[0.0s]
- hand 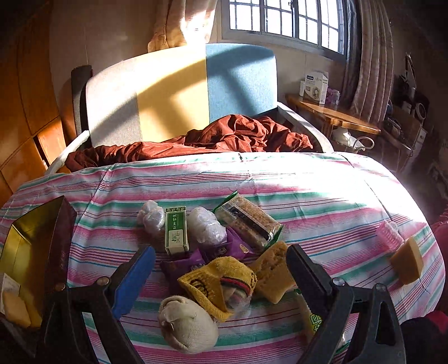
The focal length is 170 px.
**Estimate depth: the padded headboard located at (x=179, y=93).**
approximately 75 cm

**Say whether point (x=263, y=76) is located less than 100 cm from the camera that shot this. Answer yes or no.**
yes

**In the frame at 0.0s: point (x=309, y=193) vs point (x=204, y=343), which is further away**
point (x=309, y=193)

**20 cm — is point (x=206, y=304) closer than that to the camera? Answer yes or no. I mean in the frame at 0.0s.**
yes

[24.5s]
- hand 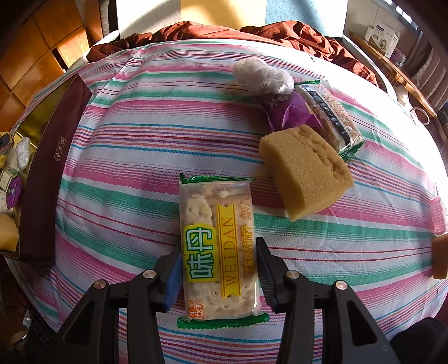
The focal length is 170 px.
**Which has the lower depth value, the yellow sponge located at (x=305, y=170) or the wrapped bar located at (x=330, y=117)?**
the yellow sponge

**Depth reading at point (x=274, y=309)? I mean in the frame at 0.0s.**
approximately 17 cm

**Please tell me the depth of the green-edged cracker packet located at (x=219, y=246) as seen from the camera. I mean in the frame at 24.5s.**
approximately 10 cm

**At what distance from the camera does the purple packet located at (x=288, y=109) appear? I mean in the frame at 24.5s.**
approximately 13 cm

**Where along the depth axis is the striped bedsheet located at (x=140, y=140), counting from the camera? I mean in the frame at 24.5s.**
approximately 15 cm

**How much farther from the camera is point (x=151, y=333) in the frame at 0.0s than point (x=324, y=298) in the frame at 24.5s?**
8 cm

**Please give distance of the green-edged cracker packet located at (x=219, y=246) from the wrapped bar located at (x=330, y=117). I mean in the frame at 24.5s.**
approximately 17 cm

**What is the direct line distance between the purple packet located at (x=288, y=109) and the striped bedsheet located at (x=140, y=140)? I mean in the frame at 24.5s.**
approximately 15 cm

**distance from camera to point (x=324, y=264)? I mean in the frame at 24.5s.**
approximately 12 cm

